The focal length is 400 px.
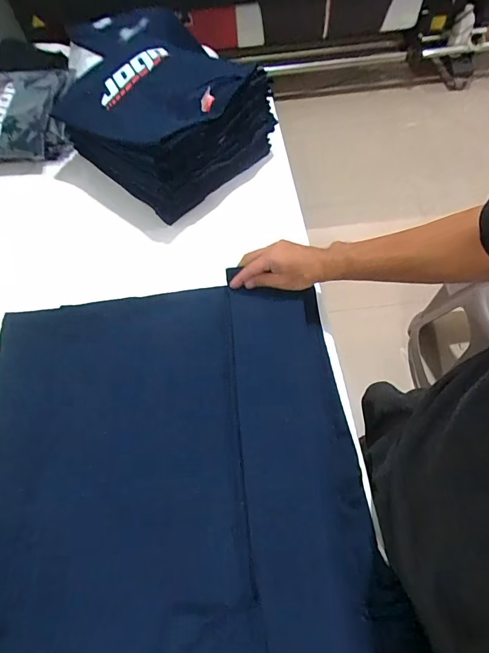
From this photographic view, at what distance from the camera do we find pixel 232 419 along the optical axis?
23.30 inches

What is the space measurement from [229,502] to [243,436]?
9.2cm

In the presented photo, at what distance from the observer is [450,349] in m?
1.53

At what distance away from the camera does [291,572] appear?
0.47 m

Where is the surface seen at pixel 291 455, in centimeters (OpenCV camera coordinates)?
(6.5, 18.0, 55.4)

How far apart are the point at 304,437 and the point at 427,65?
8.556 feet

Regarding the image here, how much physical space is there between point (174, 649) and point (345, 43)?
267.3cm

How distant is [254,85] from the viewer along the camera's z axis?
73.6cm

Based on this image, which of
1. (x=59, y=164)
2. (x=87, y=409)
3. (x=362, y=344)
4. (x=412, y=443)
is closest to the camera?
(x=412, y=443)

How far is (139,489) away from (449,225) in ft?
1.70

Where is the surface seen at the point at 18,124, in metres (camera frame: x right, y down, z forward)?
(-0.480, -0.429, 0.839)

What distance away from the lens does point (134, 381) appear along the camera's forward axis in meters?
0.61

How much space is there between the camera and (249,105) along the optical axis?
2.395ft

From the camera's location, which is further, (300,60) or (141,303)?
(300,60)

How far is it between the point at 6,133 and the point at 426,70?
242.5cm

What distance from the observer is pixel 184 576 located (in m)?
0.47

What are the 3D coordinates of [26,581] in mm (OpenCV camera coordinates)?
(-260, 304, 478)

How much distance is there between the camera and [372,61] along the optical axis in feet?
7.19

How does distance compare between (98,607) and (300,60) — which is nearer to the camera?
(98,607)

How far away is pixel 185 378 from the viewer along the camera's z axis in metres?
0.61

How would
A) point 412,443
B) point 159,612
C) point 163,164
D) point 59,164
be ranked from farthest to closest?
1. point 59,164
2. point 163,164
3. point 159,612
4. point 412,443

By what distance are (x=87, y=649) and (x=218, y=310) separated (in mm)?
441

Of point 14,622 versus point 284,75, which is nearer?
point 14,622
